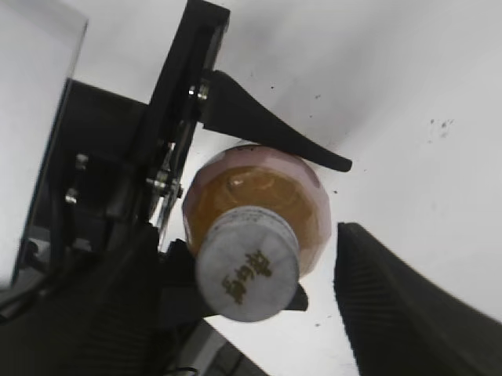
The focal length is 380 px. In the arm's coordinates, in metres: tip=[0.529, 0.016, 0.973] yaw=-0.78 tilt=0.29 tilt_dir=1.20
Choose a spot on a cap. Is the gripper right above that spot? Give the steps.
Cap: at (246, 273)
Spot straight below the gripper: (249, 253)
Gap right in the picture ≈ 0.001 m
Gap up in the picture ≈ 0.001 m
Picture right, in the arm's axes = (cos(yaw), sin(yaw)) = (cos(-0.78), sin(-0.78)) = (0.711, -0.703)
Picture up, in the arm's axes = (-sin(yaw), cos(yaw)) = (0.703, 0.711)
Move = gap right × picture right + gap up × picture up = 0.001 × (0.711, -0.703) + 0.001 × (0.703, 0.711) = (0.001, 0.000) m
New position = tip + move = (0.529, 0.016) + (0.001, 0.000) = (0.530, 0.016) m
Length of the move = √(0.001² + 0.000²) = 0.001 m
Lined up (within 0.02 m)? 0.001 < 0.02, so yes
